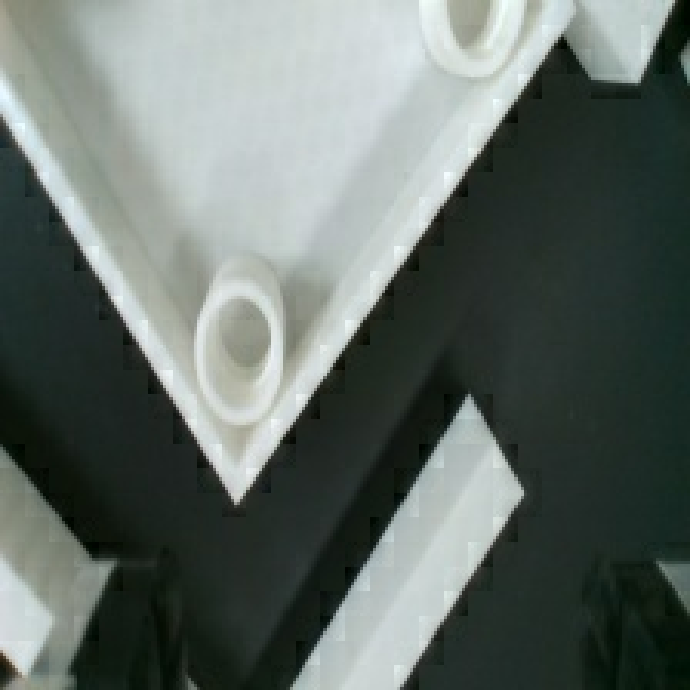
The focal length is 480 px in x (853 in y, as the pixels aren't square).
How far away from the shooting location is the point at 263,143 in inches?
7.73

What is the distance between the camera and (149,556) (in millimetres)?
222

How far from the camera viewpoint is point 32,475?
0.688ft

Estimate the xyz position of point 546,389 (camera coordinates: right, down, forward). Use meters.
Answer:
(0.095, 0.014, 0.234)

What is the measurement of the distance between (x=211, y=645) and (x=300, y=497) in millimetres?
60

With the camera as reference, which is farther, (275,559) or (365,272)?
(275,559)

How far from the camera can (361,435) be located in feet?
0.742

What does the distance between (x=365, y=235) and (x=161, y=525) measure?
117mm

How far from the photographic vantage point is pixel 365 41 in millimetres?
194

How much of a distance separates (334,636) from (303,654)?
0.87 inches

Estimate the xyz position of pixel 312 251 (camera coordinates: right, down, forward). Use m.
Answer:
(-0.016, -0.021, 0.206)

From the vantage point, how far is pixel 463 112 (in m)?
0.190

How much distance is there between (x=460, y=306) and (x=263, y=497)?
0.339ft

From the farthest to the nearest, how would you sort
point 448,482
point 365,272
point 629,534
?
point 629,534, point 448,482, point 365,272

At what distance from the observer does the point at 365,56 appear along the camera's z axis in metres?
0.195

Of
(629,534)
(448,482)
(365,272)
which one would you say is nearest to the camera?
(365,272)

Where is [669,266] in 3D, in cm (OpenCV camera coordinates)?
(15.2, -2.0, 23.1)

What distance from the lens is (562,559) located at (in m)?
0.252

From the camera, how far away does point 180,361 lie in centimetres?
18.4

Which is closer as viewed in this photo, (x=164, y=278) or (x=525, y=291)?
(x=164, y=278)

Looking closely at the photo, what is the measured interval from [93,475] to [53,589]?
0.031 m

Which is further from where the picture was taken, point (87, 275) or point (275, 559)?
point (275, 559)
